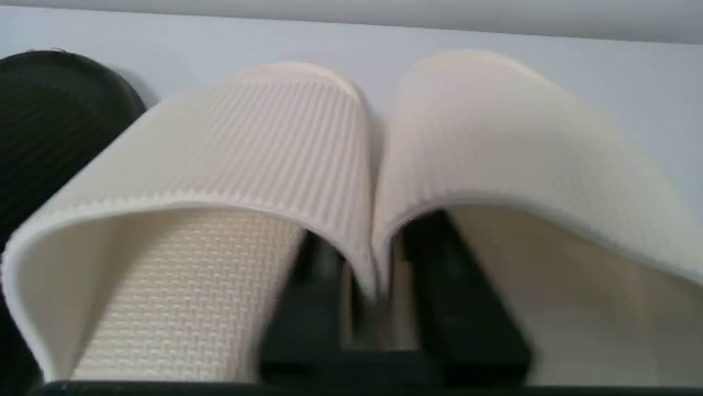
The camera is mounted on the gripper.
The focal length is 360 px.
Prompt: What's the z-distance of the spot at (405, 19) from the camera?
a. 0.542 meters
b. 0.144 meters
c. 0.348 meters
d. 0.224 meters
Response: d

